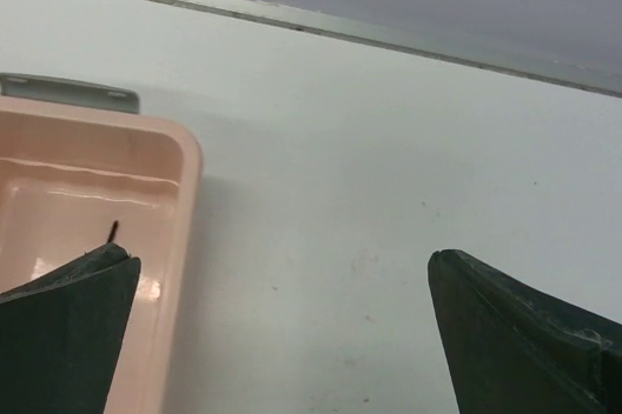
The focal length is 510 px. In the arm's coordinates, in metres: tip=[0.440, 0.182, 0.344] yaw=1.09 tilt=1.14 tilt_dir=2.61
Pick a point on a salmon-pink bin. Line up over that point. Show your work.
Salmon-pink bin: at (5, 180)
Spot straight below the gripper: (247, 305)
Offset right in the picture ≈ -0.223 m
Offset up in the picture ≈ 0.109 m
Picture right, in the arm's axes = (cos(yaw), sin(yaw)) = (cos(1.09), sin(1.09)) = (0.462, 0.887)
Picture up, in the arm's axes = (-sin(yaw), cos(yaw)) = (-0.887, 0.462)
Move = offset right * picture right + offset up * picture up = -0.223 * (0.462, 0.887) + 0.109 * (-0.887, 0.462) = (-0.200, -0.147) m
New position = tip + move = (0.440, 0.182) + (-0.200, -0.147) = (0.240, 0.035) m
Distance to move = sqrt((-0.200)^2 + (-0.147)^2) = 0.248 m
Lined up before the move (within 0.02 m)? 0.248 >= 0.02, so no
